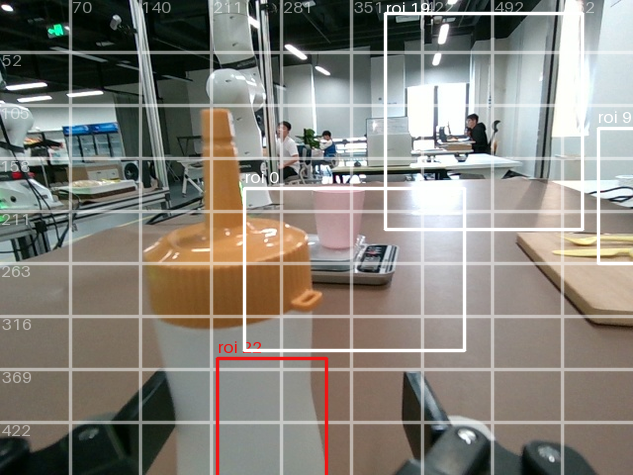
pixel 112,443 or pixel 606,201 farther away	pixel 606,201
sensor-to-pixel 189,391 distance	12.4 cm
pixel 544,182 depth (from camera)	147.0 cm
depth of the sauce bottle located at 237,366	11.8 cm
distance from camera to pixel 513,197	116.7 cm
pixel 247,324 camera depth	11.5 cm
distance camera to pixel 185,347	11.8 cm
